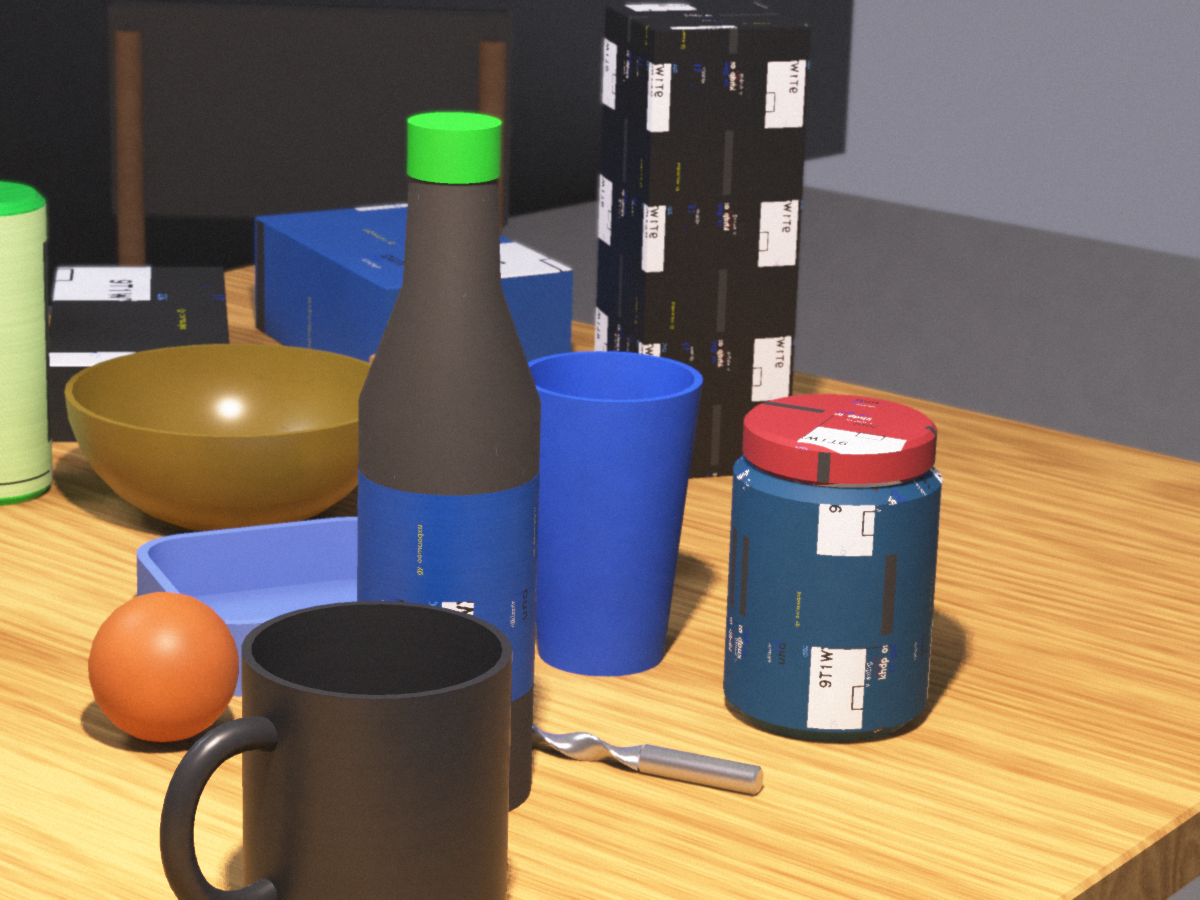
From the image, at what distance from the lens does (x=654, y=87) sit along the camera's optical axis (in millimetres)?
1294

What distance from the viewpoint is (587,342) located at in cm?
157.6

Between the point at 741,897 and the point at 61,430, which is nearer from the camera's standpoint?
the point at 741,897

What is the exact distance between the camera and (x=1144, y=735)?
1.081 m

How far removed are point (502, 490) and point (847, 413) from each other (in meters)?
0.166

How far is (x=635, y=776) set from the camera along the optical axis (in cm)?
103.1

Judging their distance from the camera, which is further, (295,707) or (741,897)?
(741,897)

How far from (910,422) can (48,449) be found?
42.4cm

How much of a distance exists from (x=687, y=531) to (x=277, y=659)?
39.9 cm

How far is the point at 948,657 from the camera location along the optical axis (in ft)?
3.774

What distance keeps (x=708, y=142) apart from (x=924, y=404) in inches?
9.34

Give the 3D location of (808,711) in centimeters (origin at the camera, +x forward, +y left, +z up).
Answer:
(105.8, -7.4, -9.3)

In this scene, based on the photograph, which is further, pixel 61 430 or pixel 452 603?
pixel 61 430

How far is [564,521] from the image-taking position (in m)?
1.100

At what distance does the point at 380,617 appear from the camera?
926 millimetres

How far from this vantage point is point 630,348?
4.415 feet

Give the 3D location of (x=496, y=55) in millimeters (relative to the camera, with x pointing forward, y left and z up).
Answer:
(3093, 108, 411)
